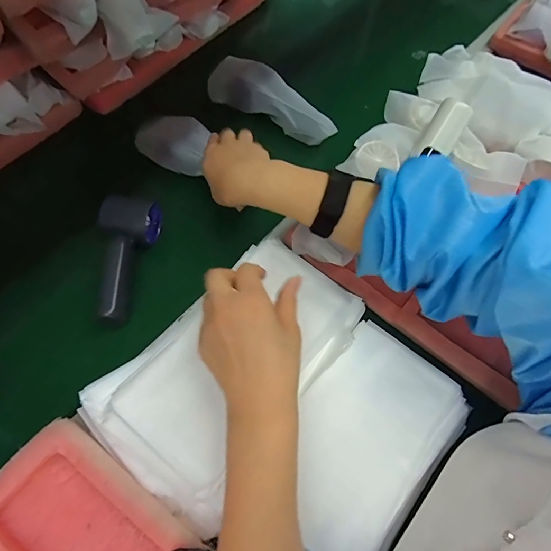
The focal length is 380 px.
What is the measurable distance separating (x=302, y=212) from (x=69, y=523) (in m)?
0.342

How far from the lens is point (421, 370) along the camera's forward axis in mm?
382

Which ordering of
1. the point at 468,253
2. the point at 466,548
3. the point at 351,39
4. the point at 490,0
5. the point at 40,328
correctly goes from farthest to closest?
the point at 351,39
the point at 490,0
the point at 40,328
the point at 468,253
the point at 466,548

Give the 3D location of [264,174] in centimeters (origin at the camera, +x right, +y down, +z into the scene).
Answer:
(-1.1, -10.0, 37.2)

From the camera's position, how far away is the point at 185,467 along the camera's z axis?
1.025 ft

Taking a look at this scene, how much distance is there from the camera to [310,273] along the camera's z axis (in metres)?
0.415

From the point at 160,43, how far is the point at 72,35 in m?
0.178

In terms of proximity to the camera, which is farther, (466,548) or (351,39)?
(351,39)

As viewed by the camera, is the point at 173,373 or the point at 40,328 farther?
the point at 40,328

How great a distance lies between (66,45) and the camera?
462mm

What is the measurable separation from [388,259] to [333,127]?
277 mm

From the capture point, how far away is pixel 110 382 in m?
0.370

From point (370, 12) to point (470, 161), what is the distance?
0.779 meters

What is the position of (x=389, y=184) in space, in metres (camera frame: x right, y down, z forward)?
(0.099, -0.078, 0.325)

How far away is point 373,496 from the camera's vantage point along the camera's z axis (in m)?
0.327

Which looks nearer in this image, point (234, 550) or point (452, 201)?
point (234, 550)

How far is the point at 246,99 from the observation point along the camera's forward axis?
0.556 m

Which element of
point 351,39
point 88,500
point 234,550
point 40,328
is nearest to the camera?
point 234,550

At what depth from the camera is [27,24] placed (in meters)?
0.442

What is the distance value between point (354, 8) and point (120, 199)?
0.905 metres

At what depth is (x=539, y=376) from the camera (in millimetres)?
295

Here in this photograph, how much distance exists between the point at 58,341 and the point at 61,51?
365 mm

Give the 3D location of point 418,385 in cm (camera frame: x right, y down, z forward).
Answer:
(14.2, 11.0, 37.6)
